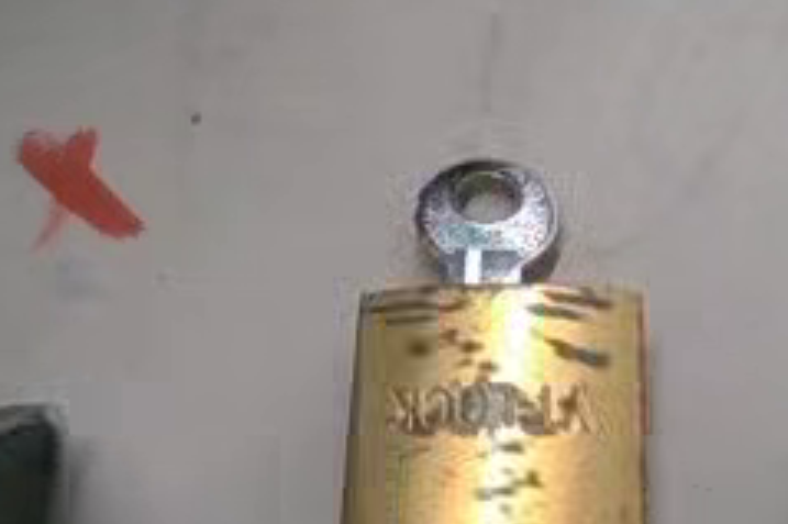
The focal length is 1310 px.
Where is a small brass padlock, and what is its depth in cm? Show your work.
Location: (499, 383)
Edges: (348, 476), (641, 495)
Size in the image = √((641 - 348)² + (495 - 476)²) = 294 px
Physical size ≈ 2.3 cm
Depth = focal length × physical size / size in the image = 1310 × 2.3 / 294 = 10.2 cm
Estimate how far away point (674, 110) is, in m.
0.12
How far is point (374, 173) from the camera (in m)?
0.12
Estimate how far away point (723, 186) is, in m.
0.12
